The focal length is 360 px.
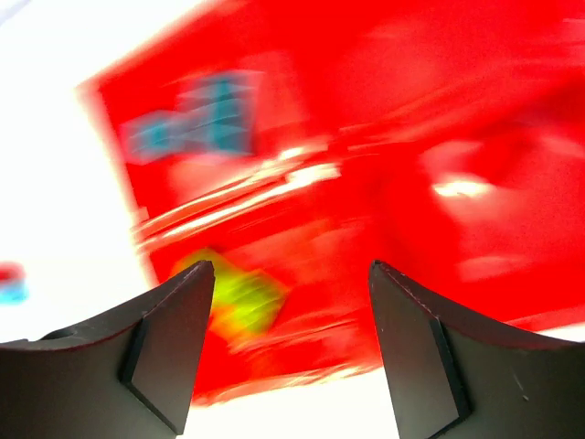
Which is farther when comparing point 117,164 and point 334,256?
point 117,164

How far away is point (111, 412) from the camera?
0.069 m

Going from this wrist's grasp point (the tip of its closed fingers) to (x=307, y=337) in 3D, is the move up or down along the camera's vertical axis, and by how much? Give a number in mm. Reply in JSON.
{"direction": "down", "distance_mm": 73}

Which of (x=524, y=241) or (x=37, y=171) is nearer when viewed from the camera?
(x=524, y=241)

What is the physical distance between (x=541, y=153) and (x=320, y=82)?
153mm

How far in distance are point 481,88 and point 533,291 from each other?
0.452 feet

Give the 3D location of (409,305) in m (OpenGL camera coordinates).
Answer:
(0.032, -0.023, -0.095)

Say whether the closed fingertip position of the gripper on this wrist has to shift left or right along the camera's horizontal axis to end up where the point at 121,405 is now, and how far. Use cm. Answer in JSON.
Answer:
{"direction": "left", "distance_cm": 3.4}

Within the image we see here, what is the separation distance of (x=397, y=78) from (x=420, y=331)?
0.212 metres

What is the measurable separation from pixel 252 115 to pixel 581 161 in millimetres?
218

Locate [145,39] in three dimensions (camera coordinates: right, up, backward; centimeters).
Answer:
(-13.3, 16.5, -33.1)

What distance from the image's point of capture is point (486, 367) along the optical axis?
0.058 meters

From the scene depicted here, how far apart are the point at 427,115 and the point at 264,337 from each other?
0.205 m

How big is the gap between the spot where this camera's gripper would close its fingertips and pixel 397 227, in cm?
13.1

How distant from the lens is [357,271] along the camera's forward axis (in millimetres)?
268

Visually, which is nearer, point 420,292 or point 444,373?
point 444,373

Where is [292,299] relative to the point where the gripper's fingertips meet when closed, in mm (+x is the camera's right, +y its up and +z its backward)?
(3, -43, -133)

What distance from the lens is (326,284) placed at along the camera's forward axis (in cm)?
27.5

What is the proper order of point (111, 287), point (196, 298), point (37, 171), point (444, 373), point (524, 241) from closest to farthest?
point (444, 373) < point (196, 298) < point (524, 241) < point (111, 287) < point (37, 171)

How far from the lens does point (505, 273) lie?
23.8cm

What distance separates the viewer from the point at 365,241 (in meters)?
0.263

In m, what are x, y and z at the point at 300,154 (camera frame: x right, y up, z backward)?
(0.008, 0.048, -0.269)

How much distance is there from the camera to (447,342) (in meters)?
0.073

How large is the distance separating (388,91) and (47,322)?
1.372 feet

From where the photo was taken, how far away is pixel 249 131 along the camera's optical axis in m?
0.274

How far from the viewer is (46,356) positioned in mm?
51

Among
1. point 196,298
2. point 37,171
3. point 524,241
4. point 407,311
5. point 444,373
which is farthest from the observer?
point 37,171
